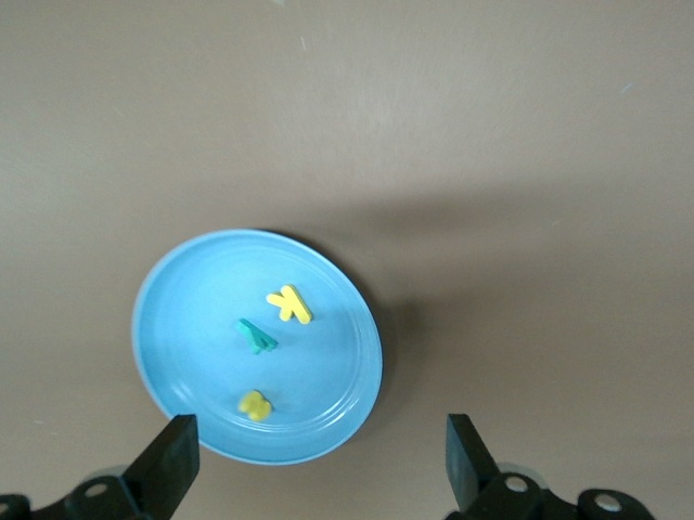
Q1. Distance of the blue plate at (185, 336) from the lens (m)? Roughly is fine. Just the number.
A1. 0.34

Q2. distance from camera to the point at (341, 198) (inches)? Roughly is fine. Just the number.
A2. 12

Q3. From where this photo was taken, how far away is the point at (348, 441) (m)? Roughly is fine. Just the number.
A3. 0.36

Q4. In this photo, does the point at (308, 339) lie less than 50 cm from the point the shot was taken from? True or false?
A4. True.

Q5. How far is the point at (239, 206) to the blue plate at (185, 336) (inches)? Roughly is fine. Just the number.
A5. 5

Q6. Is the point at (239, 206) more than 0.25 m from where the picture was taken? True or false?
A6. True.

